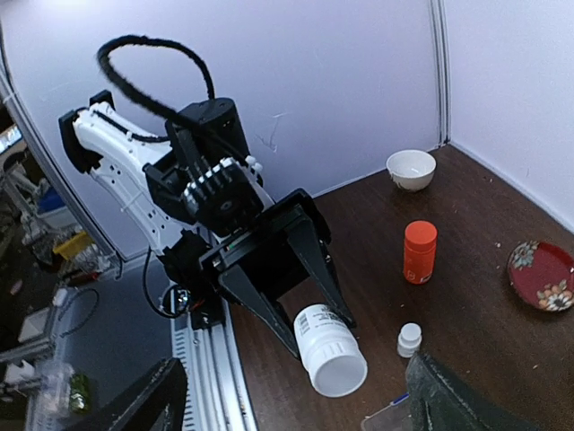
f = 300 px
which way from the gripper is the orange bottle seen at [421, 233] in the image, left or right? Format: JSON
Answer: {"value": "right"}
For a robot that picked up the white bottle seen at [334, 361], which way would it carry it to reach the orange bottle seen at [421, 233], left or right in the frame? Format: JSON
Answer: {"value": "right"}
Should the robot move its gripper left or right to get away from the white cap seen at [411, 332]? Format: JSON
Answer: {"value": "left"}
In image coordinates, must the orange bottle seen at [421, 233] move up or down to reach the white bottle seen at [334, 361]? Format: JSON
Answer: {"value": "down"}
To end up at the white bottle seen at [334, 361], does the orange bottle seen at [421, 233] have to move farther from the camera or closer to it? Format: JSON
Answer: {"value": "closer"}
